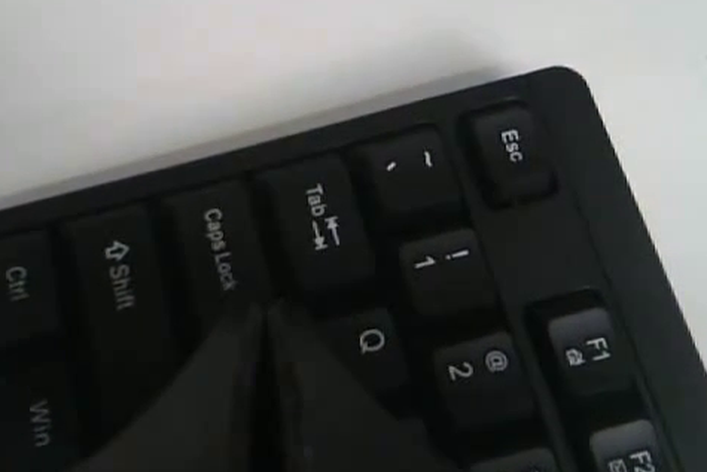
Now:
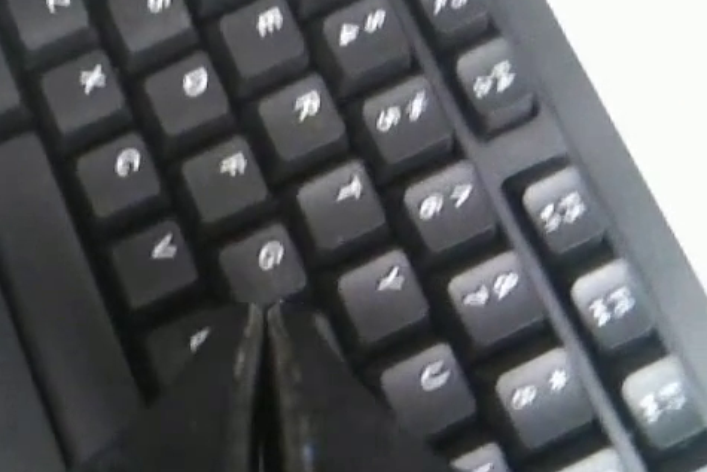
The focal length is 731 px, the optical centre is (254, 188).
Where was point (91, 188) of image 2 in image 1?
out of view
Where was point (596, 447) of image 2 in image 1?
out of view
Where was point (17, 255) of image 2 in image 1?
out of view
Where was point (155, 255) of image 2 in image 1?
out of view
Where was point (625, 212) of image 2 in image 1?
out of view
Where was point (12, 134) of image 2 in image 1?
out of view
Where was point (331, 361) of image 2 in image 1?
on the gripper
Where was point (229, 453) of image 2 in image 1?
on the gripper
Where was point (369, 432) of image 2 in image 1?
on the gripper
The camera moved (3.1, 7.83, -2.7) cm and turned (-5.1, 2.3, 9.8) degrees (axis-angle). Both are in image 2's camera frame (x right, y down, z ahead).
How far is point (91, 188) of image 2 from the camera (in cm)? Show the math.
Match in image 1: out of view, so can't triangulate
Estimated depth ≈ 14.6 cm
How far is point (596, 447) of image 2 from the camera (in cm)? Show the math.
Match in image 1: out of view, so can't triangulate
Estimated depth ≈ 13.5 cm
